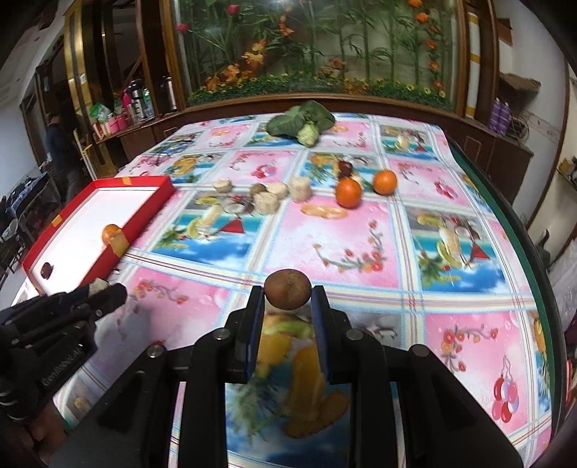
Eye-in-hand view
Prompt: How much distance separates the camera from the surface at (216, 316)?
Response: 16.5 cm

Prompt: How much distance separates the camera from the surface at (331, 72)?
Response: 97.4 cm

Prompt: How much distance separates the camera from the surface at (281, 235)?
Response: 22.8 cm

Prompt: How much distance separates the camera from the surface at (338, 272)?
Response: 18.8 cm

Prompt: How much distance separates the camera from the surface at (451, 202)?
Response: 24.9 cm

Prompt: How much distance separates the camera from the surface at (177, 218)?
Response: 26.8 cm

